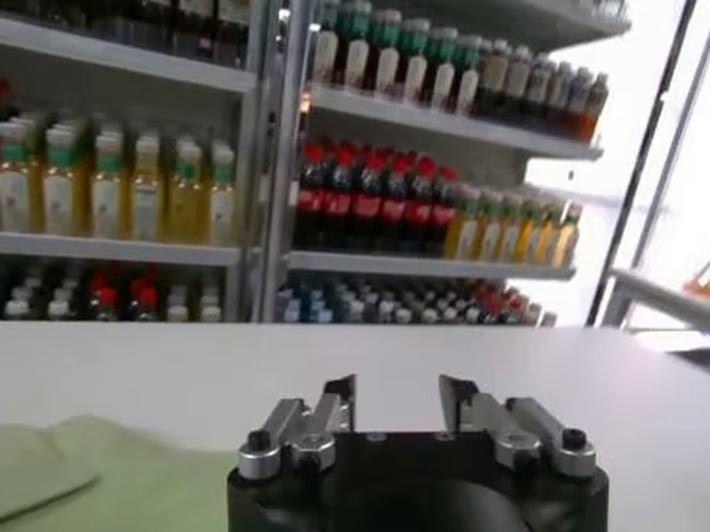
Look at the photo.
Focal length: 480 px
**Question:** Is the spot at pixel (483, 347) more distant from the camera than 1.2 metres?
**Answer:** no

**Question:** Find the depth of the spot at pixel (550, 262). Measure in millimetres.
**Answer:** Looks like 1392 millimetres.

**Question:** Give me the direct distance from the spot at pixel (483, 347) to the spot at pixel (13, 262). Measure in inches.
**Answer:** Close to 42.5 inches.

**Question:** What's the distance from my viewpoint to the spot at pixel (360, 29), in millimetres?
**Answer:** I'd say 1051 millimetres.

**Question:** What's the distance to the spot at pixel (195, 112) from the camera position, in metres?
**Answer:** Around 1.249 metres.

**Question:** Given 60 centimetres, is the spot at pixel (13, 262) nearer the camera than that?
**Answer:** no

